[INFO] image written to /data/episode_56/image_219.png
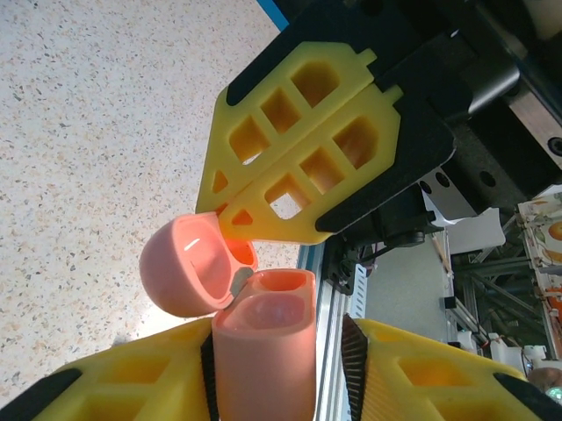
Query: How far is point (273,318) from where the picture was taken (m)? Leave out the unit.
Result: 0.076
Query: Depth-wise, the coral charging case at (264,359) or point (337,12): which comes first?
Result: coral charging case at (264,359)
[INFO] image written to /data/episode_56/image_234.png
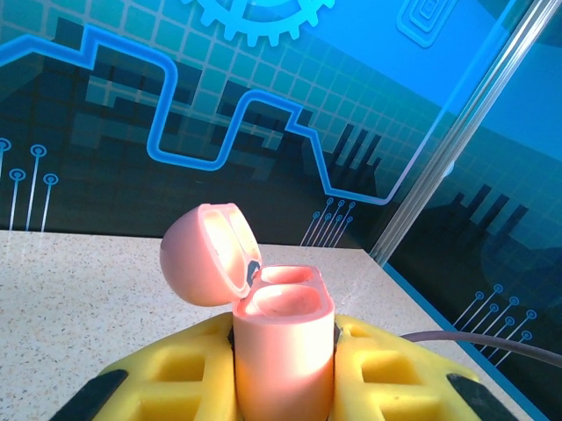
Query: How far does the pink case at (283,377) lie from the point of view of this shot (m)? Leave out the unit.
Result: 0.064
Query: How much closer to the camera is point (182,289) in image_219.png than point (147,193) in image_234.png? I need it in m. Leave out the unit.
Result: 0.482
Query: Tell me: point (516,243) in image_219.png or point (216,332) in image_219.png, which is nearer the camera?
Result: point (216,332) in image_219.png
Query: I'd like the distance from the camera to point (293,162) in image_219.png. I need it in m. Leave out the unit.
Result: 0.089
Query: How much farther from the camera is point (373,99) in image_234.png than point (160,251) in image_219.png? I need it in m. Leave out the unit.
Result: 0.595
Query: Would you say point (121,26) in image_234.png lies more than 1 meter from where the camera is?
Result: No.
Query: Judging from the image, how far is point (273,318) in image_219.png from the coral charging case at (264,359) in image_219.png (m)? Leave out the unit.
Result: 0.013
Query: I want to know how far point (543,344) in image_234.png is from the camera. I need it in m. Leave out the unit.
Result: 0.653
